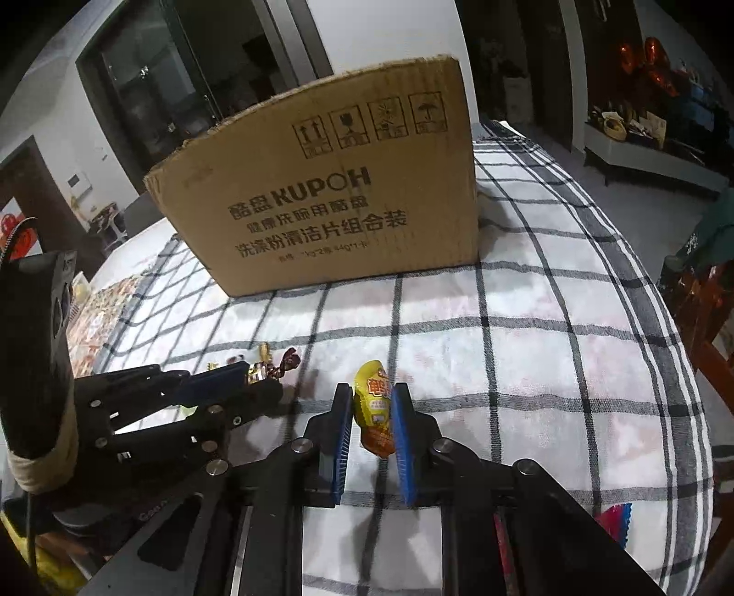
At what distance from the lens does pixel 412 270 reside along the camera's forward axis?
0.21 meters

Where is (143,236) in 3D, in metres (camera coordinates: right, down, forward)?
(-0.721, -0.253, 0.654)

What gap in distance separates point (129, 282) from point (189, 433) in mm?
574

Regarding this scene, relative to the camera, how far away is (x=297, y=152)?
0.457 feet

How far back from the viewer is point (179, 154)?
0.13 metres

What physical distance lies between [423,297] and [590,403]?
13.4cm

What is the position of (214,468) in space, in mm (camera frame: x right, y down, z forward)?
(-46, 45, 65)

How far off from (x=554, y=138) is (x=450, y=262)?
3.03 m

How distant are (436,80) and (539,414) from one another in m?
0.18

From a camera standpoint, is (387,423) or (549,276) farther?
(549,276)

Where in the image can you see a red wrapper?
(615, 523)

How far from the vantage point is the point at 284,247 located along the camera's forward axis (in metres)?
0.20

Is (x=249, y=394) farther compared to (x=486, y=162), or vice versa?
(x=486, y=162)

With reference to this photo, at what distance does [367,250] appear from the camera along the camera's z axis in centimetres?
20.0

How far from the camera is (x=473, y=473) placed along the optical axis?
6.6cm

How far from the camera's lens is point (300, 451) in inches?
2.99

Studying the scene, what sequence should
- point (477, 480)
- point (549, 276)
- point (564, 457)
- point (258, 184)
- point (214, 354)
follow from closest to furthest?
1. point (477, 480)
2. point (564, 457)
3. point (258, 184)
4. point (549, 276)
5. point (214, 354)

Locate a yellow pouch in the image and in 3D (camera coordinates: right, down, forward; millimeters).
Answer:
(374, 404), at (1, 37, 114)

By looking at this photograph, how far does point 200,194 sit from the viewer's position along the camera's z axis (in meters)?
0.16
